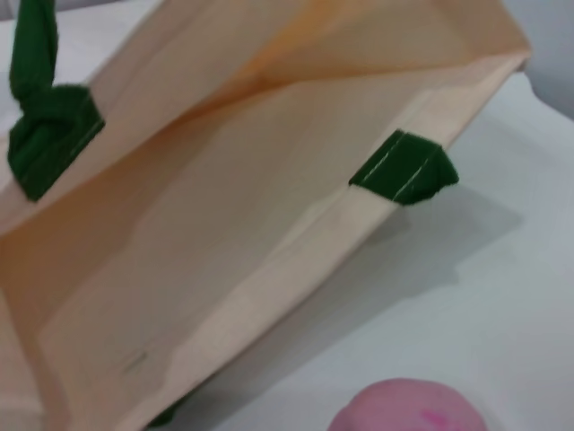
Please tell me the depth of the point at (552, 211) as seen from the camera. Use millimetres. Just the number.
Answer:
310
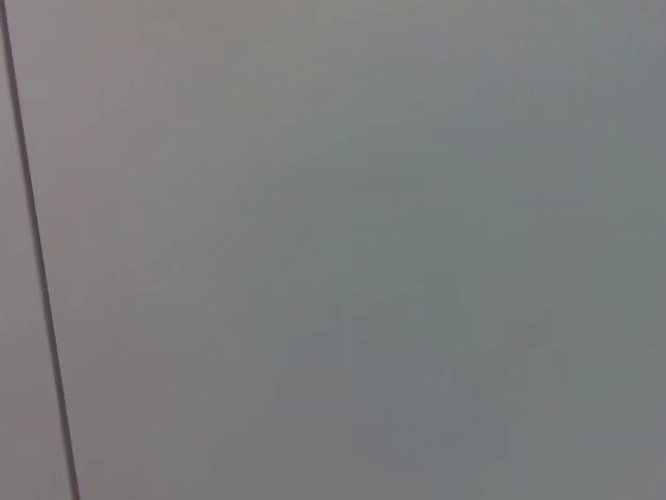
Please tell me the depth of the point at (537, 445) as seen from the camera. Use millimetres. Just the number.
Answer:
332
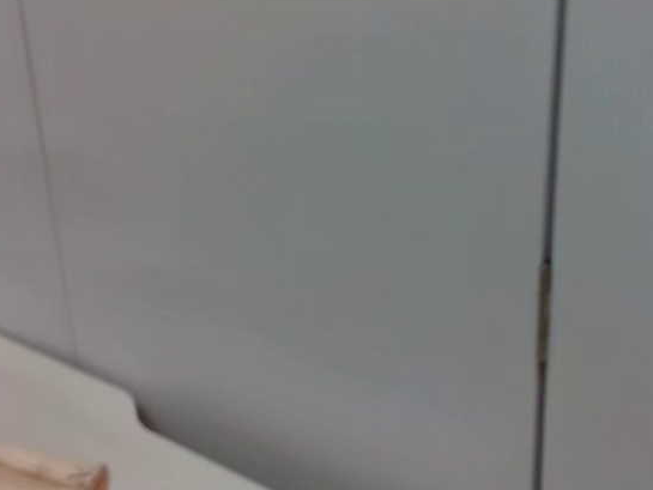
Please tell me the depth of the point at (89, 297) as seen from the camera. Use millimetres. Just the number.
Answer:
561
